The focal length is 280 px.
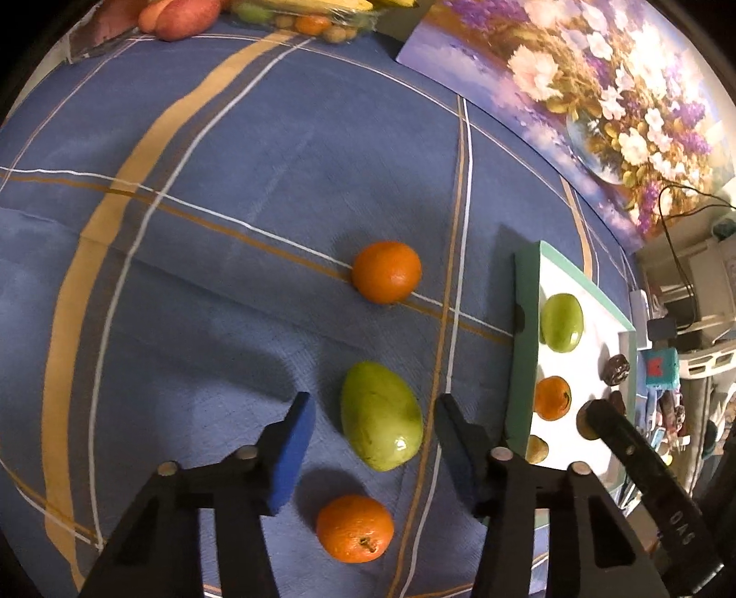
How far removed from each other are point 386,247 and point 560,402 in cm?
17.0

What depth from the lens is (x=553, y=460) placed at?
20.1 centimetres

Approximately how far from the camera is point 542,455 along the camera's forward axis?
169mm

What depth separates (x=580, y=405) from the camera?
23.1 cm

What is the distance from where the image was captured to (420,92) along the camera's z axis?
8.70 inches

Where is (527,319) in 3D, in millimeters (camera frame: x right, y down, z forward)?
(115, -3, 186)

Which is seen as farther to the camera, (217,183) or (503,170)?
(503,170)

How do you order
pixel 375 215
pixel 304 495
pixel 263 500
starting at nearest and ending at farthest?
1. pixel 263 500
2. pixel 304 495
3. pixel 375 215

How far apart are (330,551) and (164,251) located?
17.3 centimetres

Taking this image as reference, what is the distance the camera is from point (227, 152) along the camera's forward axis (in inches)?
5.38

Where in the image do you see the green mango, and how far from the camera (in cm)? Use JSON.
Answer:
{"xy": [381, 416], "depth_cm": 11.6}

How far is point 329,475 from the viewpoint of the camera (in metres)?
0.13

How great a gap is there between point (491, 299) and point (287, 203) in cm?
15.6

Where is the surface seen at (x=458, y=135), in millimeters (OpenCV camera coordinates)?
(85, -186, 224)

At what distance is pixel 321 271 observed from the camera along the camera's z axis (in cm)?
14.9

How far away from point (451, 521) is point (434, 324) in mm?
136

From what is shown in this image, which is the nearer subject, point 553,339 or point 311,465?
point 311,465

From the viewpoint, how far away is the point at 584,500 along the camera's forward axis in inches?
1.96

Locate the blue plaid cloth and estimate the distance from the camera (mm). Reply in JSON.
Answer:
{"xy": [229, 322], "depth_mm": 126}
